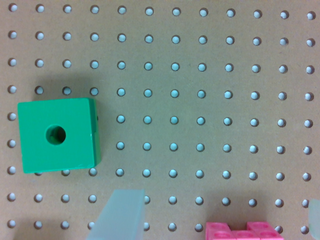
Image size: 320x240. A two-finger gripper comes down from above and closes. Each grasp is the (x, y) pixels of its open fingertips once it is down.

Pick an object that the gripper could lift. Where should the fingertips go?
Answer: [[18, 137], [110, 129]]

